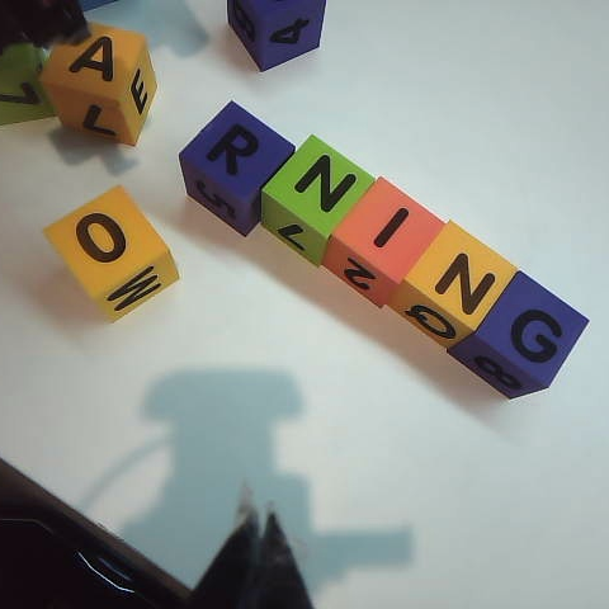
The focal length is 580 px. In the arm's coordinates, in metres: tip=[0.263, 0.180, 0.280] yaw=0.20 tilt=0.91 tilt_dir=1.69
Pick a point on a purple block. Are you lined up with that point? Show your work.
Purple block: pixel (519, 348)
Where the gripper would land if lowered vertically: (251, 517)
Gap right in the picture ≈ 0.139 m
Gap up in the picture ≈ 0.090 m
Picture right, in the arm's axes = (cos(yaw), sin(yaw)) = (cos(0.20), sin(0.20)) = (0.980, 0.199)
Picture up, in the arm's axes = (-sin(yaw), cos(yaw)) = (-0.199, 0.980)
Move = gap right · picture right + gap up · picture up = 0.139 · (0.980, 0.199) + 0.090 · (-0.199, 0.980) = (0.118, 0.116) m
New position = tip + move = (0.263, 0.180) + (0.118, 0.116) = (0.381, 0.296) m
Length of the move = √(0.118² + 0.116²) = 0.165 m
Lined up (within 0.02 m)? 0.165 ≥ 0.02, so no
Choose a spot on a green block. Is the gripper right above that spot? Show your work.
Green block: pixel (320, 184)
Where the gripper would land if lowered vertically: (251, 517)
Gap right in the picture ≈ 0.027 m
Gap up in the picture ≈ 0.176 m
Picture right, in the arm's axes = (cos(yaw), sin(yaw)) = (cos(0.20), sin(0.20)) = (0.980, 0.199)
Picture up, in the arm's axes = (-sin(yaw), cos(yaw)) = (-0.199, 0.980)
Move = gap right · picture right + gap up · picture up = 0.027 · (0.980, 0.199) + 0.176 · (-0.199, 0.980) = (-0.009, 0.178) m
New position = tip + move = (0.263, 0.180) + (-0.009, 0.178) = (0.254, 0.358) m
Length of the move = √((-0.009)² + 0.178²) = 0.178 m
Lined up (within 0.02 m)? 0.178 ≥ 0.02, so no
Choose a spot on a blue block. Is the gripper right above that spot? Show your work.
Blue block: pixel (277, 31)
Where the gripper would land if lowered vertically: (251, 517)
Gap right in the picture ≈ -0.002 m
Gap up in the picture ≈ 0.306 m
Picture right, in the arm's axes = (cos(yaw), sin(yaw)) = (cos(0.20), sin(0.20)) = (0.980, 0.199)
Picture up, in the arm's axes = (-sin(yaw), cos(yaw)) = (-0.199, 0.980)
Move = gap right · picture right + gap up · picture up = -0.002 · (0.980, 0.199) + 0.306 · (-0.199, 0.980) = (-0.063, 0.299) m
New position = tip + move = (0.263, 0.180) + (-0.063, 0.299) = (0.200, 0.479) m
Length of the move = √((-0.063)² + 0.299²) = 0.306 m
Lined up (within 0.02 m)? 0.306 ≥ 0.02, so no
